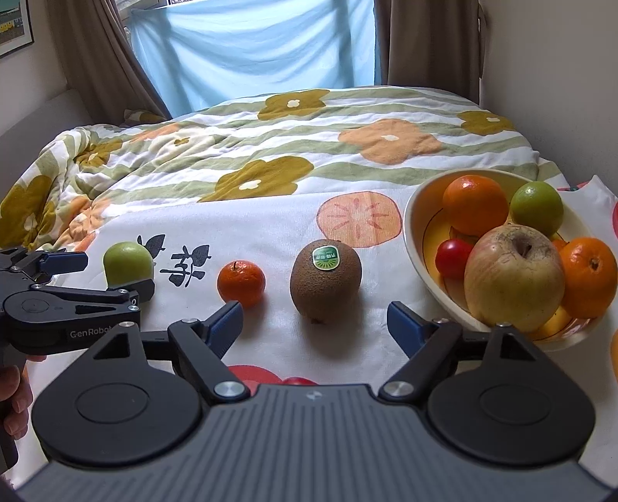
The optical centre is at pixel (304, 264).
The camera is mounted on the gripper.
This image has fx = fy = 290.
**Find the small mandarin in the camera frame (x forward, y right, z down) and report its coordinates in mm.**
203, -52, 33

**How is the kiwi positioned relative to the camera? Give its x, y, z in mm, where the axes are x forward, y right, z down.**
185, 9, 27

